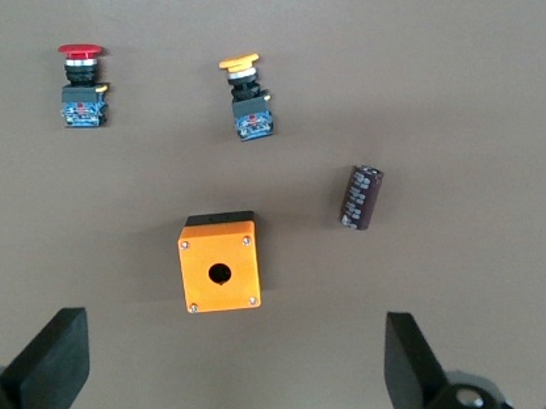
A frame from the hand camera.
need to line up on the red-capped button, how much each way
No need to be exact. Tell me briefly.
17 centimetres left and 11 centimetres up.
